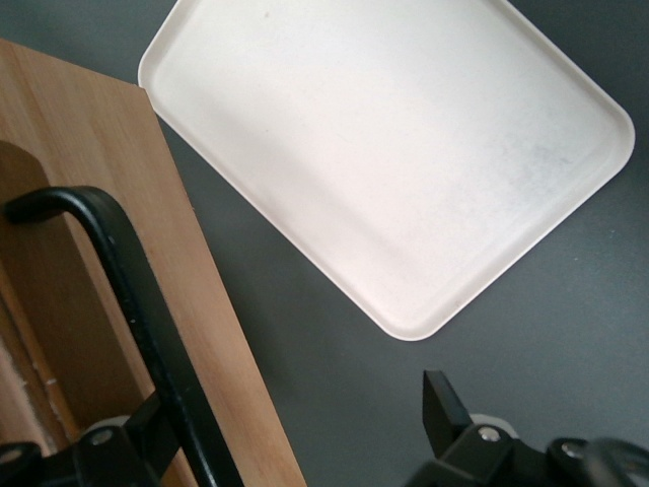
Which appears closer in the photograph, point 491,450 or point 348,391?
point 491,450

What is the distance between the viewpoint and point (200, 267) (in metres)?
0.210

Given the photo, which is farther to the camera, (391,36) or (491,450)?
(391,36)

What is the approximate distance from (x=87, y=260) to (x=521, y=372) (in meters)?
0.370

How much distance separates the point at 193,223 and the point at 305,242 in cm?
17.2

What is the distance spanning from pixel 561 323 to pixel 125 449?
367 mm

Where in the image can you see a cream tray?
(406, 132)

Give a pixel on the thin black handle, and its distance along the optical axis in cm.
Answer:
(133, 305), 11.0 cm

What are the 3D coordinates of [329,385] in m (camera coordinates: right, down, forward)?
(0.000, 0.149, 0.413)

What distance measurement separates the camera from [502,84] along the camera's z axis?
32.1 cm

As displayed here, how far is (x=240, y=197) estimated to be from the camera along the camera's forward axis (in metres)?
0.390

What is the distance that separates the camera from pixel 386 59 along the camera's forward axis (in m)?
0.336

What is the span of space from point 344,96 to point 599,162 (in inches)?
8.69

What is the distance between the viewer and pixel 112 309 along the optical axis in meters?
0.148

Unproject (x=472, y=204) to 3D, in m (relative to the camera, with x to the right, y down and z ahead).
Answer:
(0.126, -0.035, 0.345)

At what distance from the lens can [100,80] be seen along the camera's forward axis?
193 millimetres

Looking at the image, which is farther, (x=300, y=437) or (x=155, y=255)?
(x=300, y=437)

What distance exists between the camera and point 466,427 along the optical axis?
0.336 feet

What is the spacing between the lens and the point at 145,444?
4.17 inches
